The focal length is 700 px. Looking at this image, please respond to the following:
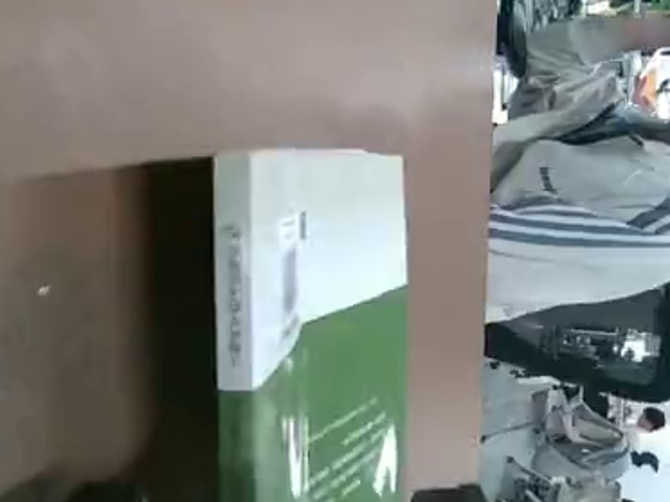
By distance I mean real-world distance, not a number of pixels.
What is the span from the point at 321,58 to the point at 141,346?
149mm

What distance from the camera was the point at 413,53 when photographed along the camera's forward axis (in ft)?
1.283

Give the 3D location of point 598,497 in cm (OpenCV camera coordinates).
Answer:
(174.2, 163.2, 452.3)

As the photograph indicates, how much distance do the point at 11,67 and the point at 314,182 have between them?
10.2 cm

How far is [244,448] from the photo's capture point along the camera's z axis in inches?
7.29

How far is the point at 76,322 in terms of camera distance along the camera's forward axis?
0.171 meters

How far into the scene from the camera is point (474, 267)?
569 mm

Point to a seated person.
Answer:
(629, 207)

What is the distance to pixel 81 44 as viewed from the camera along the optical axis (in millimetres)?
168

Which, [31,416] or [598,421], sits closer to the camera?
[31,416]

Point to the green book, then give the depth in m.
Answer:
[314,385], 0.249 m

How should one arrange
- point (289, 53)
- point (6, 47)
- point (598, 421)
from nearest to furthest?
point (6, 47) < point (289, 53) < point (598, 421)

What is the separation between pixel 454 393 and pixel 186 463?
1.136 ft

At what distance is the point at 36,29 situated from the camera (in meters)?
0.156

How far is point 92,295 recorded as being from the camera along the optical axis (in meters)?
0.176

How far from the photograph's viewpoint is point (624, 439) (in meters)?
4.616

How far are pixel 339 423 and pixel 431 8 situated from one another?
0.261 m

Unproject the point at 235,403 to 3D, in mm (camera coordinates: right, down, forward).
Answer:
(-27, 41, 183)

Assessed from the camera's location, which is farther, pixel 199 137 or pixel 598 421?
pixel 598 421
